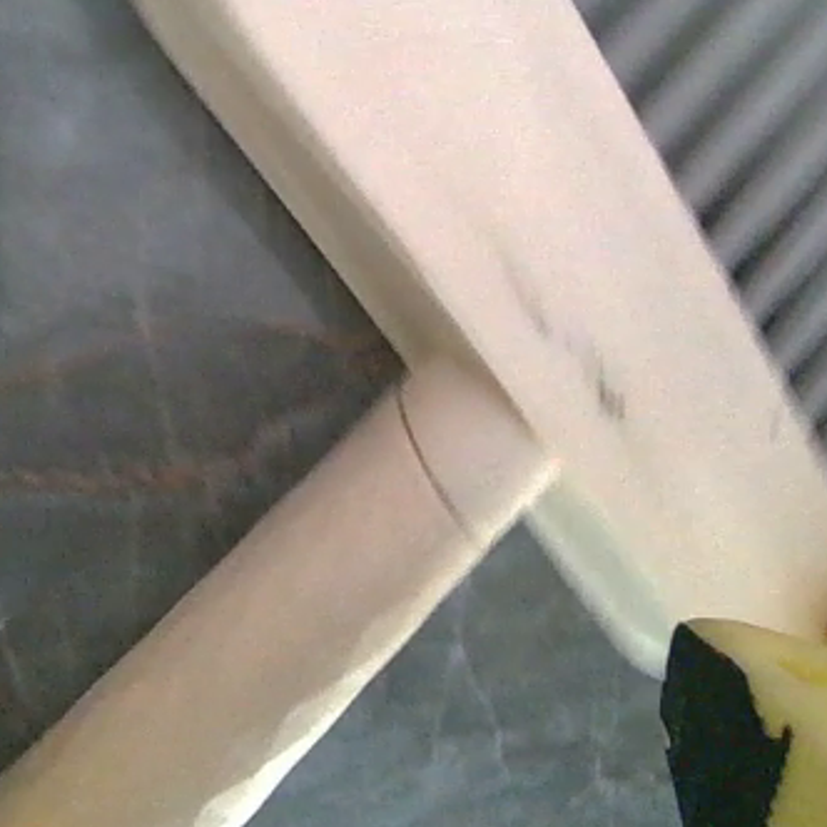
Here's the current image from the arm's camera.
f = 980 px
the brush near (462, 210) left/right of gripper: right
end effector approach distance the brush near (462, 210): 1.0 in
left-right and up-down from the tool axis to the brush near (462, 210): right by 0.6 in and up by 1.5 in
